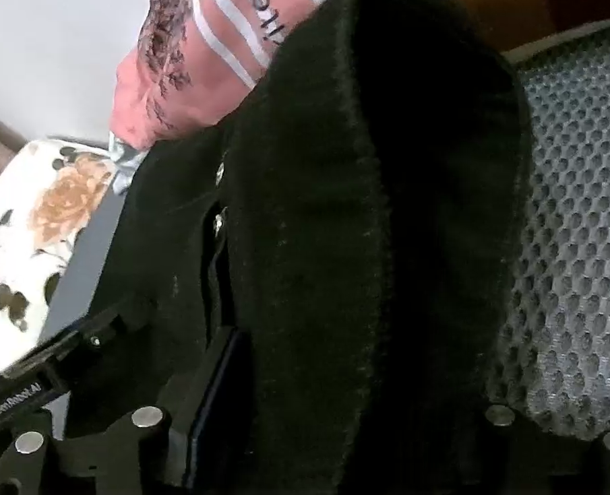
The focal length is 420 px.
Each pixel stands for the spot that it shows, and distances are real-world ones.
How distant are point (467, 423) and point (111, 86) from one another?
694 mm

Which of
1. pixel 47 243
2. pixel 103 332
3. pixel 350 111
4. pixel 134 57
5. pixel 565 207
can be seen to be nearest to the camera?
pixel 350 111

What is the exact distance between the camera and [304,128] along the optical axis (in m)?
0.105

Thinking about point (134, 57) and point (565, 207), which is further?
point (134, 57)

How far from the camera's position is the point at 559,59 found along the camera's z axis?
139 millimetres

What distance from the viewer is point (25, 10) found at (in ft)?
1.512

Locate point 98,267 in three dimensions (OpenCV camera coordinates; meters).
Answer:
(-0.241, 0.024, 0.443)

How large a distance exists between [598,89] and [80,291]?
1.720ft

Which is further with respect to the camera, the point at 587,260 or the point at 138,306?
the point at 138,306

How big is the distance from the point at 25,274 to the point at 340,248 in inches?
27.51

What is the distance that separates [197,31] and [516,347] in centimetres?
23.6

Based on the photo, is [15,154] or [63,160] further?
[15,154]

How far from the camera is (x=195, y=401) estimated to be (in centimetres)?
8.4

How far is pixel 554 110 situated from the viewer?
132 mm

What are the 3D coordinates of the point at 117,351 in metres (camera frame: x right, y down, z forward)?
(-0.104, 0.058, 0.209)

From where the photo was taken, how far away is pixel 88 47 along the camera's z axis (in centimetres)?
52.0

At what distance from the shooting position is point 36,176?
0.701 m

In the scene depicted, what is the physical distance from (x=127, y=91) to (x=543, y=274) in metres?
0.434

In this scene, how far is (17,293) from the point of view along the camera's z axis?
1.906 feet

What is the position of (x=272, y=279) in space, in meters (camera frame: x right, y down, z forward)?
(-0.008, 0.008, 0.108)

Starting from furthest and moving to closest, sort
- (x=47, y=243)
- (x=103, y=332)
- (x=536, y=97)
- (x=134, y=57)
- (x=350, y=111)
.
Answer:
(x=47, y=243) → (x=134, y=57) → (x=103, y=332) → (x=536, y=97) → (x=350, y=111)

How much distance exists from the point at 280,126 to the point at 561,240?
92 millimetres

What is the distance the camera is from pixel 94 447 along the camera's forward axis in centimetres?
7.1
